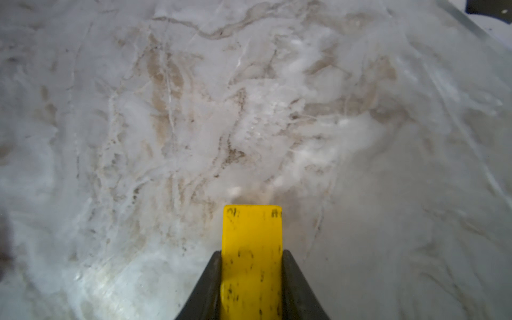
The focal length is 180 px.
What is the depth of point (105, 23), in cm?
12.6
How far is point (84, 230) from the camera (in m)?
0.103
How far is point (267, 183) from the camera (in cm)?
11.0
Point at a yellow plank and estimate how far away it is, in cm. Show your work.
Position in the image: (253, 223)
Edge pixels: (222, 262), (281, 262)
Apparent span = 281 - 222 = 59 px
Actual span ≈ 2.8 cm
Distance = focal length × actual span / apparent span = 180 × 2.8 / 59 = 8.5 cm
